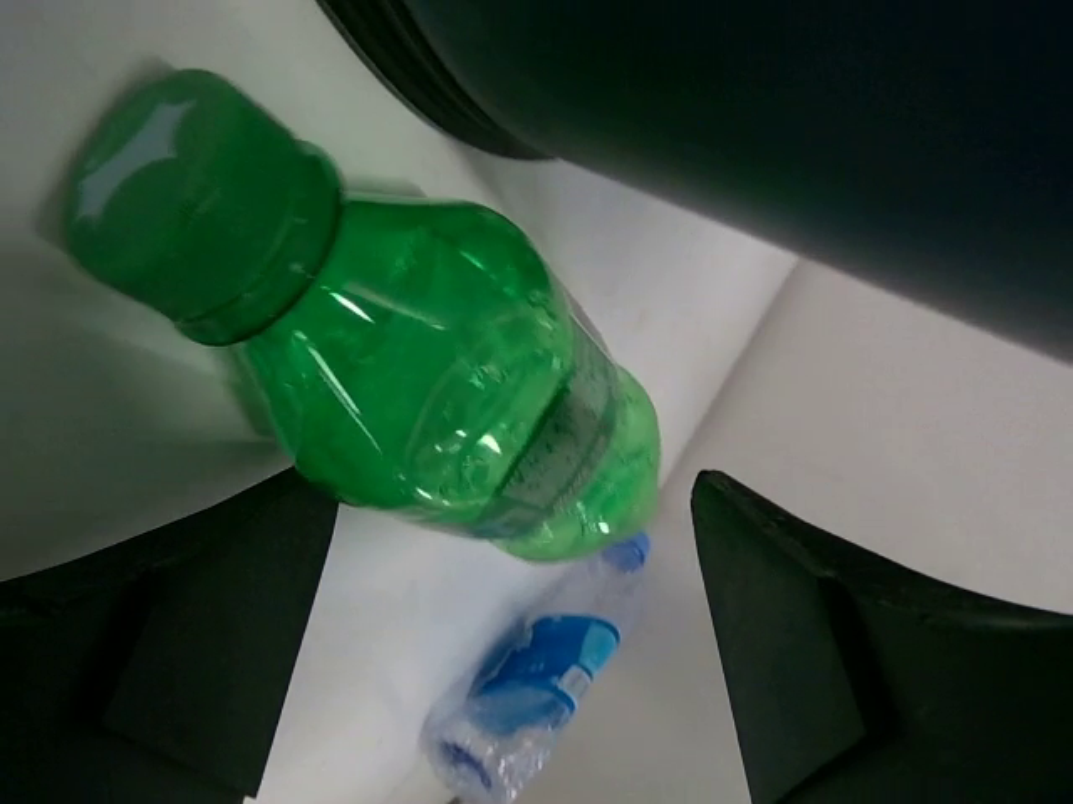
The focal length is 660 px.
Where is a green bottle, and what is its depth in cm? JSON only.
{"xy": [441, 389], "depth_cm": 10.9}
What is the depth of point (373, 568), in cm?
21.3
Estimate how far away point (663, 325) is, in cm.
35.3
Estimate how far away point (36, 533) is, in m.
0.108
